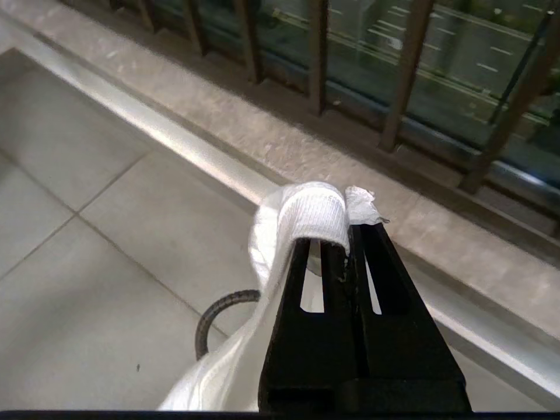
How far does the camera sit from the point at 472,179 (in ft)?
1.577

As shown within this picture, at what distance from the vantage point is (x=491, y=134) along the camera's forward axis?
42.5 cm

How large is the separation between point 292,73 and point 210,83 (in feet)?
0.624

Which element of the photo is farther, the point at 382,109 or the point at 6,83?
the point at 6,83

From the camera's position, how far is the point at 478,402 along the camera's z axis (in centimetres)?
68.2

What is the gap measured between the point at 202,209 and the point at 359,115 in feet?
1.586

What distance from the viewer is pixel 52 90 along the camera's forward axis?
3.842 ft

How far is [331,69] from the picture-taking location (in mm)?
542

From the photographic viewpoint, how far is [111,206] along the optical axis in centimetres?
95.3

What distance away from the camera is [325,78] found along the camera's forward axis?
21.44 inches

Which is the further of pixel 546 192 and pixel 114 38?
pixel 114 38

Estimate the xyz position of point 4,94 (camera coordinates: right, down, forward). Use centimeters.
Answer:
(-81.2, -34.1, 117.9)

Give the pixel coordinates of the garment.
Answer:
(312, 215)

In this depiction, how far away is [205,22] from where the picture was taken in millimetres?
645

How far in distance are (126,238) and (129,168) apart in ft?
0.658

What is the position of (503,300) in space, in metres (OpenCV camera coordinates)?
(0.291, 0.118, 0.475)

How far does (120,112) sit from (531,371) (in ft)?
3.464

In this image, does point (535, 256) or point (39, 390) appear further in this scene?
point (39, 390)
